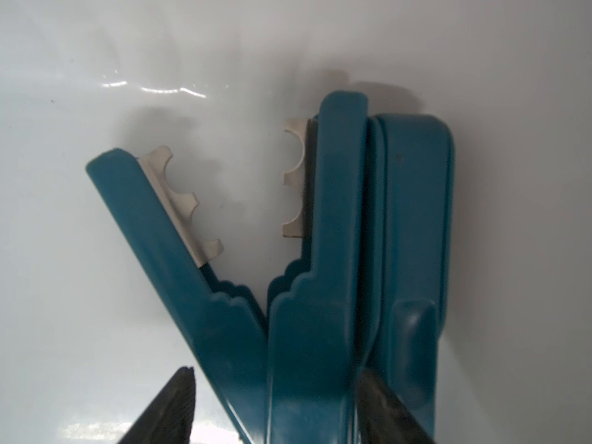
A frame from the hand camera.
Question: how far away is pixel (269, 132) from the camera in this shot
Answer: 4.4 inches

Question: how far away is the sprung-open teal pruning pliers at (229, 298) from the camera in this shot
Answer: 3.8 inches

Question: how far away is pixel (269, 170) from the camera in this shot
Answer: 4.5 inches

